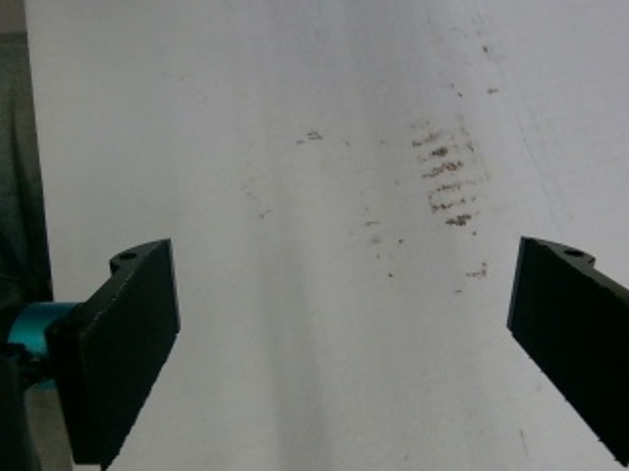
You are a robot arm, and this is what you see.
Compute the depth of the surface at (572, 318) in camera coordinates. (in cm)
8.2 cm.

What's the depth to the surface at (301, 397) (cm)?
23.7 cm.

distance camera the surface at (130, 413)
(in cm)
7.6 cm.

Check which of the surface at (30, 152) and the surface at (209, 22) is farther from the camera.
The surface at (30, 152).

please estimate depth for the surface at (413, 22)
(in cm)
29.6 cm.

